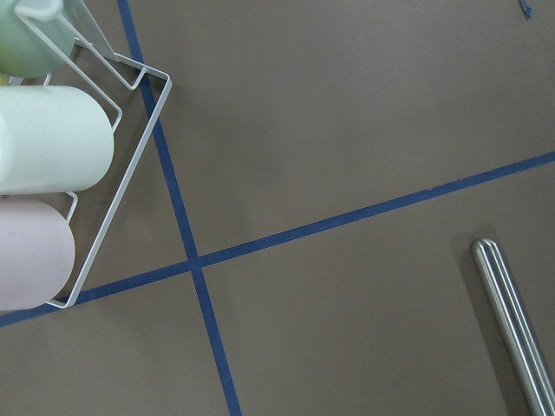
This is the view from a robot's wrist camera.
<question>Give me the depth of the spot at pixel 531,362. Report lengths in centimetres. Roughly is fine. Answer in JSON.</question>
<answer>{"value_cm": 36}</answer>
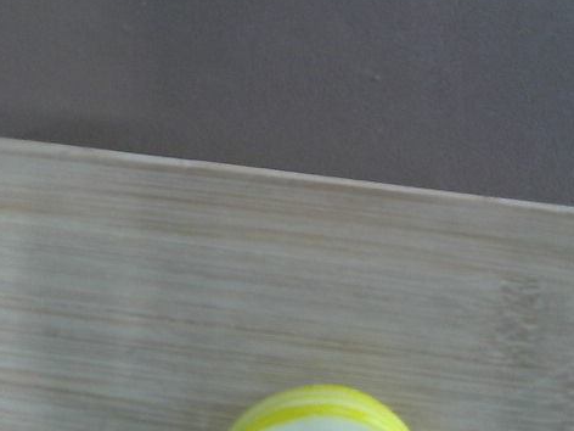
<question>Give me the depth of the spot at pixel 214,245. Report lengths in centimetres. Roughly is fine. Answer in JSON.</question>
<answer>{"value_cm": 15}</answer>
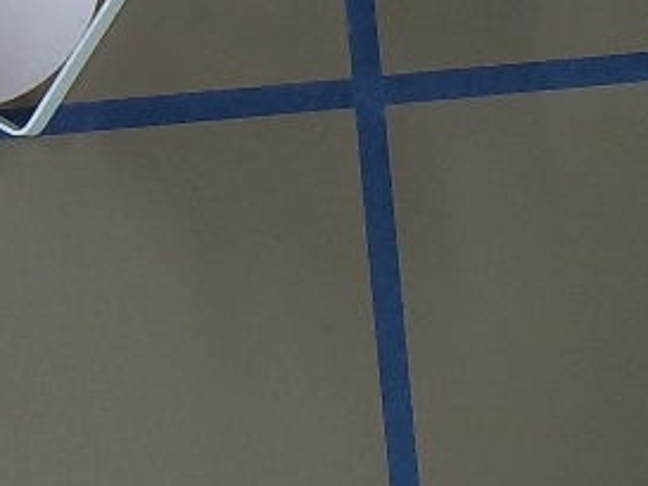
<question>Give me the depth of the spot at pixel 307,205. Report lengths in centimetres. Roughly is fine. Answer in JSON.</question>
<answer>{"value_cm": 37}</answer>
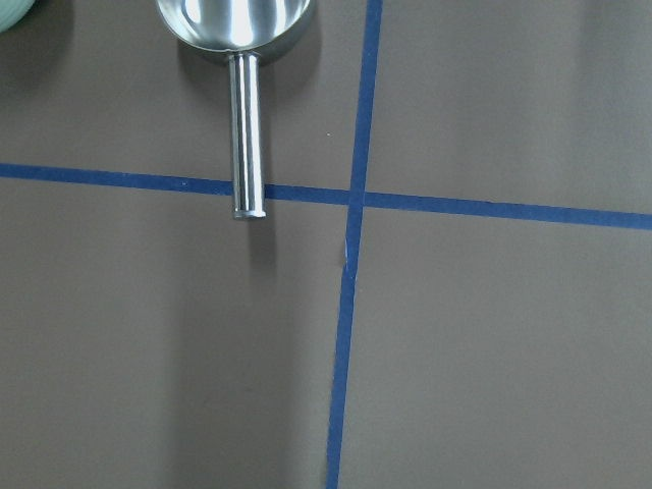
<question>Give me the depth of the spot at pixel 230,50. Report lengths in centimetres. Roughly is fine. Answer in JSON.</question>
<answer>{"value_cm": 27}</answer>
